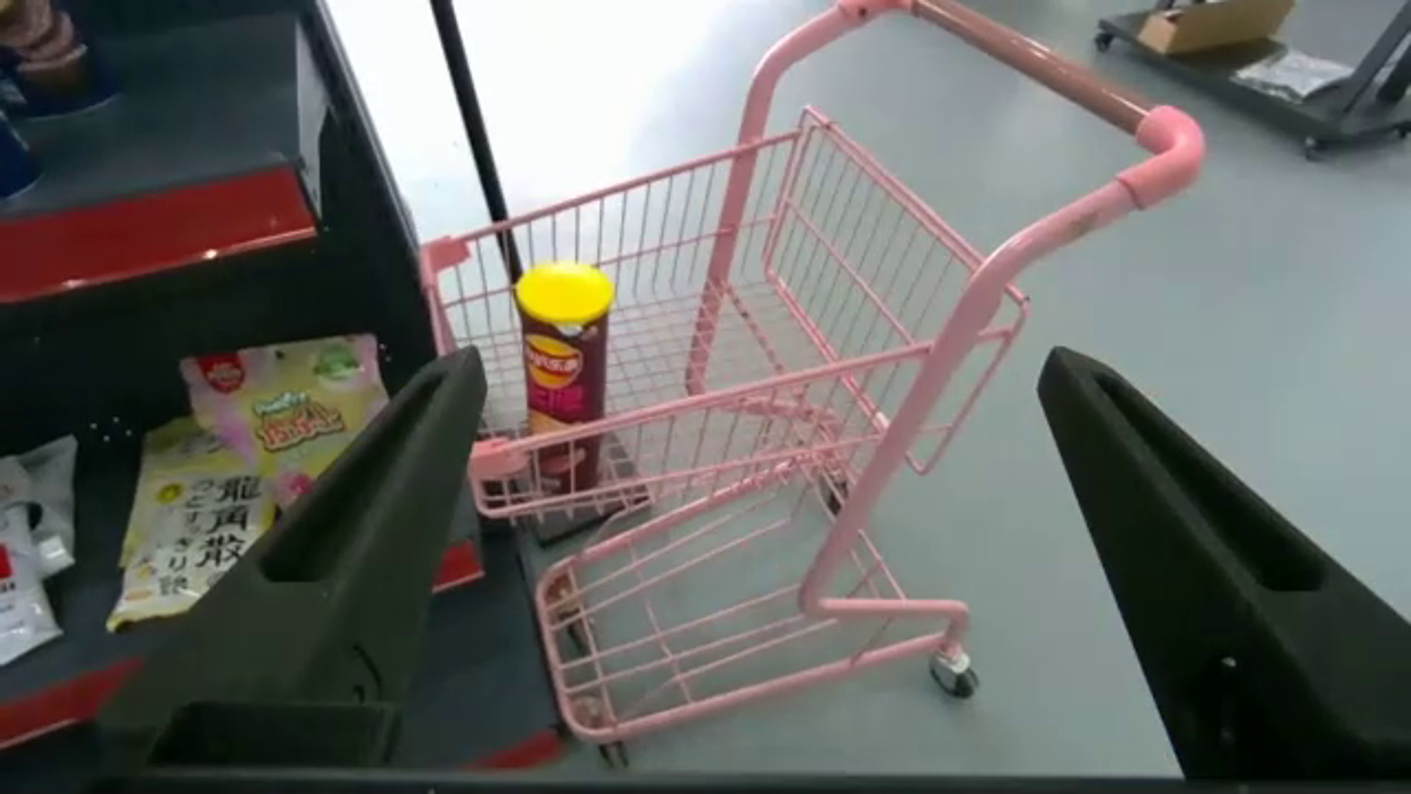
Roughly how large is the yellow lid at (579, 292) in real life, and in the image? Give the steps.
Real span ≈ 7.0 cm
Endpoints: (516, 292), (614, 292)
Span in pixels = 614 - 516 = 98 px
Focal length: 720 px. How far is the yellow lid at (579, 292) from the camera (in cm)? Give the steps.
Depth = focal length * real span / span in pixels = 720 * 7.0 / 98 = 51.4 cm
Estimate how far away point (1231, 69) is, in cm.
256.5
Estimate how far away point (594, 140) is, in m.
2.42
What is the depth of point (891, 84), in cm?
283.3
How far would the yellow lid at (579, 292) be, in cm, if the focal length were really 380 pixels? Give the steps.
Depth = focal length * real span / span in pixels = 380 * 7.0 / 98 = 27.1 cm
